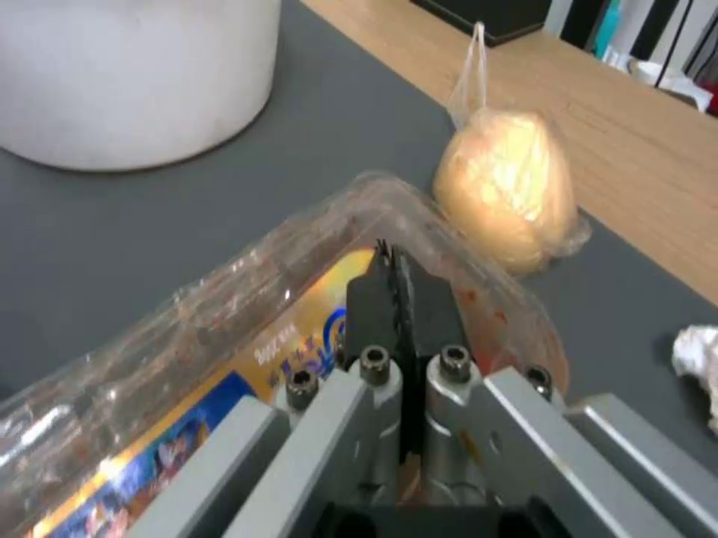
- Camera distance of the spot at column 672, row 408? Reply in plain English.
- From the viewpoint of this photo, the spot at column 672, row 408 is 16.8 cm away.
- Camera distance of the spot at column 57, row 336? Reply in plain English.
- From the viewpoint of this photo, the spot at column 57, row 336 is 15.6 cm away.
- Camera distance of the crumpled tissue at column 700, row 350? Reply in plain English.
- From the viewpoint of this photo, the crumpled tissue at column 700, row 350 is 16.8 cm away.
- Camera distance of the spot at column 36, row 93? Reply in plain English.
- From the viewpoint of this photo, the spot at column 36, row 93 is 17.8 cm away.
